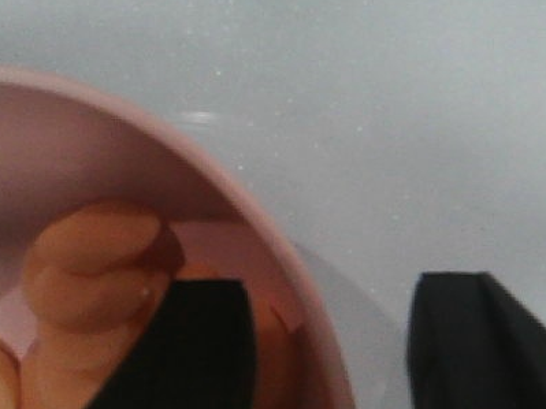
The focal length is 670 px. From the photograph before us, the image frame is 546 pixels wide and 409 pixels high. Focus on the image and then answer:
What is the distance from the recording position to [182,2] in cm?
17.3

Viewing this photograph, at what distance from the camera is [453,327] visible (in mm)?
109

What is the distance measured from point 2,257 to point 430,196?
10.8cm

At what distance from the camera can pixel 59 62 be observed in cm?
18.1

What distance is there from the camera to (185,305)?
0.105 m

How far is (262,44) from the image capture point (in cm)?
17.0

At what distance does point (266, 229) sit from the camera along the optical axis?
4.28 inches

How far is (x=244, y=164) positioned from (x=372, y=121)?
0.035 m

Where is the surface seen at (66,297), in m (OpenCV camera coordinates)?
(-0.047, 0.021, 0.162)

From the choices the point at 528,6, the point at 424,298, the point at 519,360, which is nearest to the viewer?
the point at 519,360

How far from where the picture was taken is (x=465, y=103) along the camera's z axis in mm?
160

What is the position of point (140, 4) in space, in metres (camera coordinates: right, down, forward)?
(-0.035, -0.052, 0.176)

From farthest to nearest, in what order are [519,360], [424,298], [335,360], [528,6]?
[528,6]
[424,298]
[335,360]
[519,360]

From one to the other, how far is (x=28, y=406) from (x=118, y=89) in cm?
8.1

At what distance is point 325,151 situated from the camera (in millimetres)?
168

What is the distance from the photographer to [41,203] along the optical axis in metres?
0.165

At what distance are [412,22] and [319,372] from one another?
0.301ft

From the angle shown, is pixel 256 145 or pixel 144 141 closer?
pixel 144 141

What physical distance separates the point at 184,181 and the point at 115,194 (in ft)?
0.072

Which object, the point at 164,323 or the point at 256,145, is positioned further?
the point at 256,145

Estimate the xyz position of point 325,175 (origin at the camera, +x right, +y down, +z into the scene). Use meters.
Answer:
(0.013, -0.007, 0.168)

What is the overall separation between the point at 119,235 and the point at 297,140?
0.048 m

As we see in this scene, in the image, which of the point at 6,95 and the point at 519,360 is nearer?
the point at 519,360
